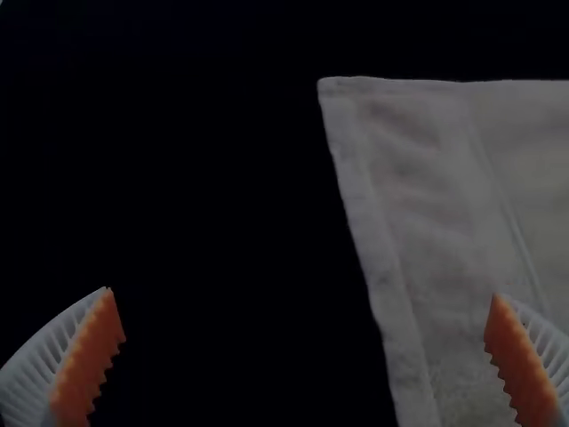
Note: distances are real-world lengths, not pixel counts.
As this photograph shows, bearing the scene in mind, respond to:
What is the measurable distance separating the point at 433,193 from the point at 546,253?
0.227 ft

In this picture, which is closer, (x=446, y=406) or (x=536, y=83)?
(x=446, y=406)

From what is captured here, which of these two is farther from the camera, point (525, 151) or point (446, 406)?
point (525, 151)

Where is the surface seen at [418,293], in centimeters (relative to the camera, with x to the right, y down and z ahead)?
(5.0, 3.2, 21.5)

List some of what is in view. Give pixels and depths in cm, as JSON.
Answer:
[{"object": "towel", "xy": [436, 222], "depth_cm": 23.3}]

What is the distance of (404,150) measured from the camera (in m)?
0.26

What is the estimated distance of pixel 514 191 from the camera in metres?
0.24

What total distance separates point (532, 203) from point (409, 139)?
78 mm

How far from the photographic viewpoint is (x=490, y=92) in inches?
11.16

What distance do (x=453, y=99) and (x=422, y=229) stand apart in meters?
0.10

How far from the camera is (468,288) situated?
21.6cm

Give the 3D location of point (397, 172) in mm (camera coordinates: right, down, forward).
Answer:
(47, -26, 248)

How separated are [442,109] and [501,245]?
3.59 inches

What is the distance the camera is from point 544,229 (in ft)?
0.77

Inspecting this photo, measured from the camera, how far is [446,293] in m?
0.21

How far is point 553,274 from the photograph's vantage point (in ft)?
0.72

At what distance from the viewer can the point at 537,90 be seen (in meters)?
0.29

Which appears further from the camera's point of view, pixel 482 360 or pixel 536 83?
pixel 536 83
